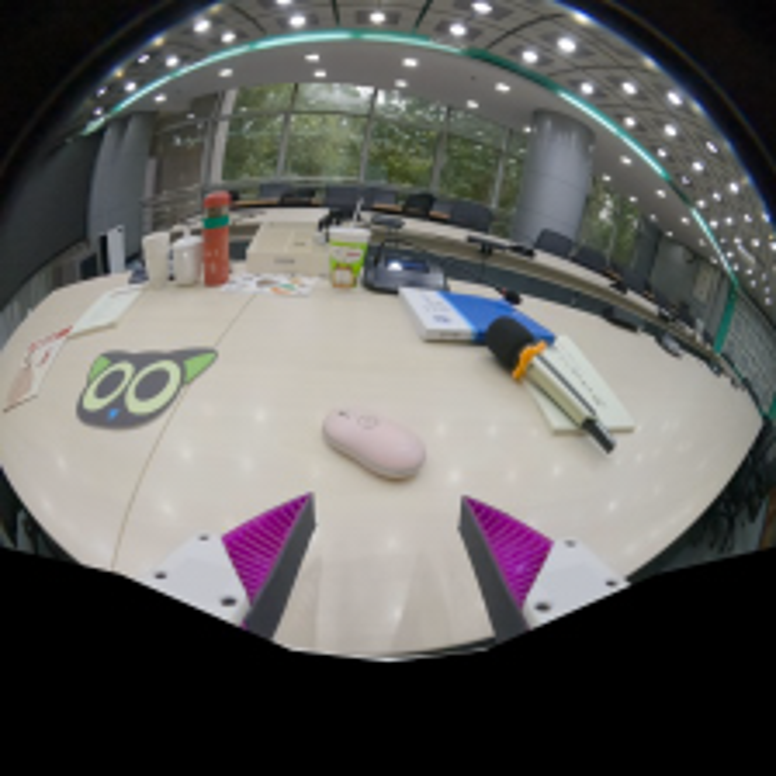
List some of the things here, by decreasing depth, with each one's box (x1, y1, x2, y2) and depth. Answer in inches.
black electronic device: [468, 236, 534, 256], 64.9 in
black electronic device: [603, 305, 644, 333], 35.4 in
white box: [246, 222, 329, 277], 26.7 in
black electronic device: [364, 249, 447, 294], 25.9 in
white paper: [222, 274, 319, 298], 24.0 in
blue folder: [436, 291, 554, 346], 22.6 in
cream notebook: [527, 336, 634, 433], 20.9 in
white cup: [173, 236, 204, 284], 20.4 in
white cup: [142, 232, 170, 288], 19.4 in
red bottle: [201, 191, 232, 288], 19.0 in
microphone with black foam: [485, 315, 617, 454], 16.8 in
pink computer mouse: [322, 409, 426, 478], 10.8 in

